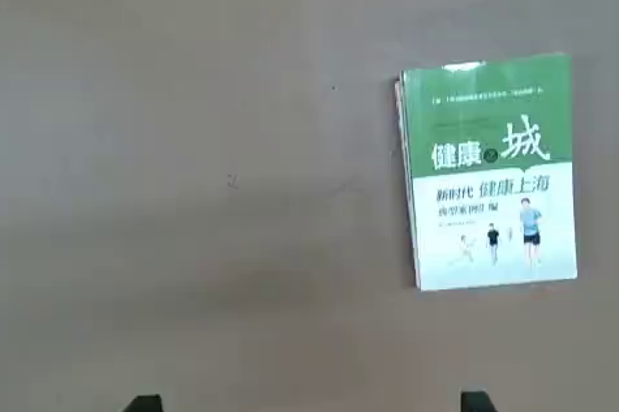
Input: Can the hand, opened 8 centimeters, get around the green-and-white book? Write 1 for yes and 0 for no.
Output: 0
